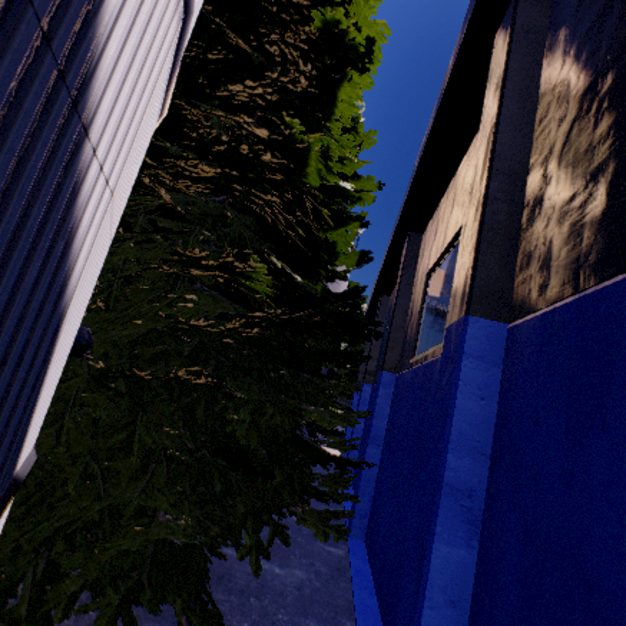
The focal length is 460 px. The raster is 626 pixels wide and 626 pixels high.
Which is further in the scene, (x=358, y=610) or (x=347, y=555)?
(x=347, y=555)

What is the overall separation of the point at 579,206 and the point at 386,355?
453 inches

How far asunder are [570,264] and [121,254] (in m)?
6.48

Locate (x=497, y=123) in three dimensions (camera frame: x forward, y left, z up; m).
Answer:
(5.91, -2.47, 2.54)

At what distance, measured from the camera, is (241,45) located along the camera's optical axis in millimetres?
8054

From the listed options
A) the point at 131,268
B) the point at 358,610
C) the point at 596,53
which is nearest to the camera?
the point at 596,53

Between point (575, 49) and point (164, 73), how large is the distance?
4653mm

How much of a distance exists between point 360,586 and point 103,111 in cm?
1137

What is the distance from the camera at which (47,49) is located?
4.28 ft

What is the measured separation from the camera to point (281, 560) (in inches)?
442

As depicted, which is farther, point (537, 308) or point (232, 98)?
point (232, 98)

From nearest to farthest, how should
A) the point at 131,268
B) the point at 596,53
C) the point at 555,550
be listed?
1. the point at 555,550
2. the point at 596,53
3. the point at 131,268

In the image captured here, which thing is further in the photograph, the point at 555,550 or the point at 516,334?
the point at 516,334

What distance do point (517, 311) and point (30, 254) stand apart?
483 cm

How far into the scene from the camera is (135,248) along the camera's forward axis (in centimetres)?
776

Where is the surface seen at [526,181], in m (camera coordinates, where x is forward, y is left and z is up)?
(5.73, -2.73, 1.71)

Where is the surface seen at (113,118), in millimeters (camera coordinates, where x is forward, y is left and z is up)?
(2115, 954, 940)

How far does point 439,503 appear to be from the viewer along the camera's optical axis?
5114mm

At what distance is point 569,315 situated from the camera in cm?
392

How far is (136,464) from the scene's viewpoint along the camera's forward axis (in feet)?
21.3

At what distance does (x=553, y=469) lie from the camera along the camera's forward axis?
12.2 feet

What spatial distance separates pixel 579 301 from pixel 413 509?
19.4 feet

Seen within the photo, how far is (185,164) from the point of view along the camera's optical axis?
21.4 feet
